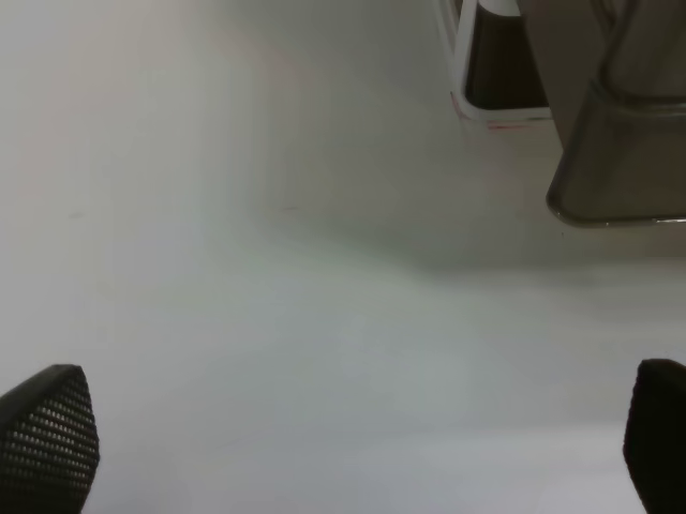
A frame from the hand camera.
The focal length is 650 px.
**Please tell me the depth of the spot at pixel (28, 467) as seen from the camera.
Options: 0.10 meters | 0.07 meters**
0.10 meters

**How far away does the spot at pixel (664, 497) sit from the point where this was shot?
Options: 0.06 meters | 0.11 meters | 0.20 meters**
0.11 meters

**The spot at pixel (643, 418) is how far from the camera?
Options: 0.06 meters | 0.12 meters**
0.12 meters

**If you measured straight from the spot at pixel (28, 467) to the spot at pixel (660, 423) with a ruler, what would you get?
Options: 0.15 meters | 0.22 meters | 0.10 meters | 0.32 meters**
0.10 meters

